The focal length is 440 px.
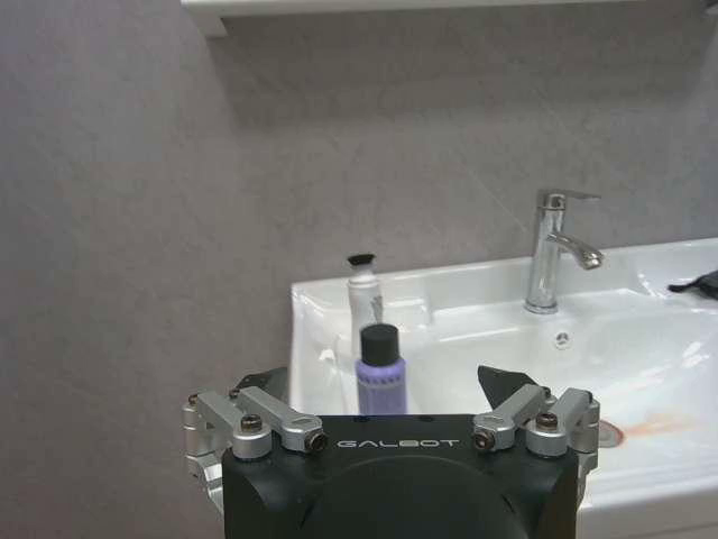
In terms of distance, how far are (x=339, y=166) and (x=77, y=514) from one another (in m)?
0.766

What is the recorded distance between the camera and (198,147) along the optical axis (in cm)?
62.8

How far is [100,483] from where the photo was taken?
0.766 m

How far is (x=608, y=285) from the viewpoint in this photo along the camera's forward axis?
2.432 ft

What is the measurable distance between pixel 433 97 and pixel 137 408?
69.0 cm

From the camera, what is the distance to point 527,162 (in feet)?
2.277

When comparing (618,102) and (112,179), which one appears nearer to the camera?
(112,179)

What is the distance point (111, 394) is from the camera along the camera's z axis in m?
0.720

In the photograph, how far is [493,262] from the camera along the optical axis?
0.728m

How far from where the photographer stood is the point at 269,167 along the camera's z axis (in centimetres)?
64.8

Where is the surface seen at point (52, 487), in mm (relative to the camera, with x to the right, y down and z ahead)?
(-535, 365, 757)

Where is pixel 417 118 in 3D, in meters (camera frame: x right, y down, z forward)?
(0.086, -0.237, 0.653)

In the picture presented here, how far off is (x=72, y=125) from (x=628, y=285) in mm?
894

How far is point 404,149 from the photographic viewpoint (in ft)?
2.180

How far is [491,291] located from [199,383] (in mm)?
508

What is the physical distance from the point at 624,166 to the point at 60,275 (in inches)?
35.72

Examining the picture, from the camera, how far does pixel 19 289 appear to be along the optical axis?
2.146 feet

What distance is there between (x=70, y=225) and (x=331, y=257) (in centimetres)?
38.7

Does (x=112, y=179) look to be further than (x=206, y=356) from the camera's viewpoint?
No

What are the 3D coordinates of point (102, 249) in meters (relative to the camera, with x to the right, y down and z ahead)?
(-0.385, -0.041, 0.653)

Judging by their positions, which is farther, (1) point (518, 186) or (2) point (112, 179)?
(1) point (518, 186)
